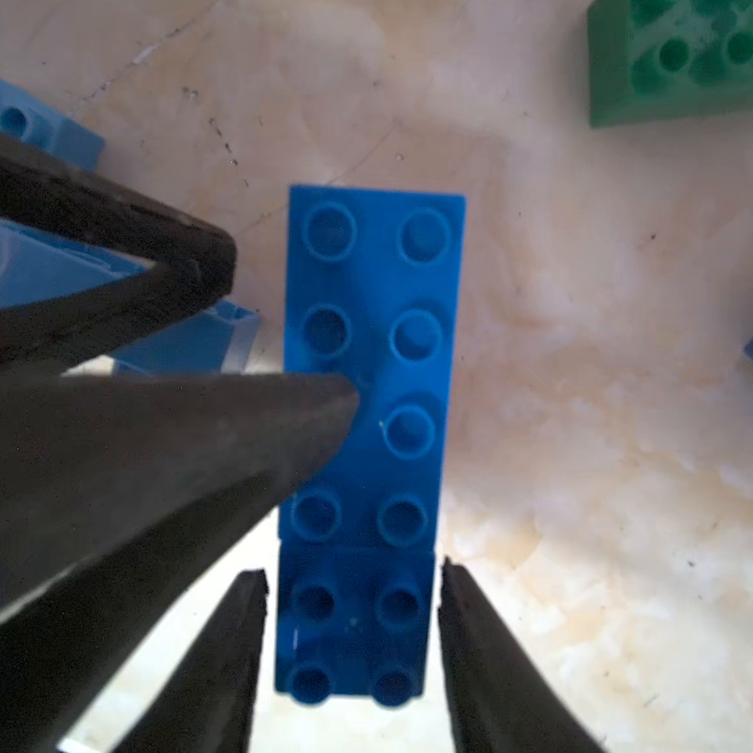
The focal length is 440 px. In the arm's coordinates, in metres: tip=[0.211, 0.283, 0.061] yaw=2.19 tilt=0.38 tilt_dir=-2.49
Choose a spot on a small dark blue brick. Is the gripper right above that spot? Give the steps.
Small dark blue brick: pixel (353, 634)
Where the gripper would land: (348, 606)
Offset right in the picture ≈ 0.001 m
Offset up in the picture ≈ 0.001 m
Picture right, in the arm's axes = (cos(yaw), sin(yaw)) = (cos(2.19), sin(2.19)) = (-0.580, 0.814)
Picture up, in the arm's axes = (-sin(yaw), cos(yaw)) = (-0.814, -0.580)
Move = offset right · picture right + offset up · picture up = 0.001 · (-0.580, 0.814) + 0.001 · (-0.814, -0.580) = (-0.001, 0.000) m
Goal = tip + move = (0.211, 0.283) + (-0.001, 0.000) = (0.210, 0.283) m
Distance to move = √((-0.001)² + 0.000²) = 0.001 m
Lined up (within 0.02 m)? 0.001 < 0.02, so yes
